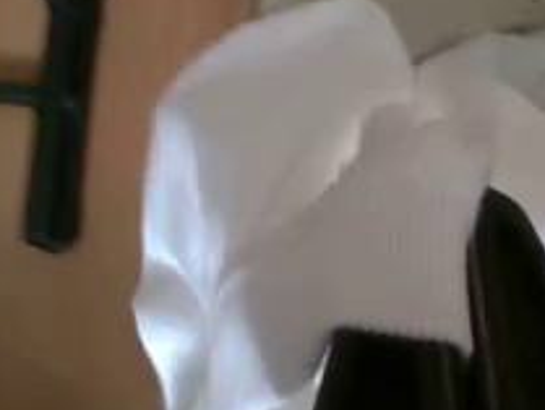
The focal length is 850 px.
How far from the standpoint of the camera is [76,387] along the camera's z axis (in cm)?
70.8

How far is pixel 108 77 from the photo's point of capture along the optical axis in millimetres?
735

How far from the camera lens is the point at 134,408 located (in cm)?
70.1

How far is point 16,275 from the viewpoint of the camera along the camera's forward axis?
72.5 centimetres

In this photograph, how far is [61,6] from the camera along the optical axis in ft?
2.296

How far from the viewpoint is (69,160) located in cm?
70.6

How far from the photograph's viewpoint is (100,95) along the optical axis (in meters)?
0.733

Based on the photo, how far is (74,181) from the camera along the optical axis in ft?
2.322
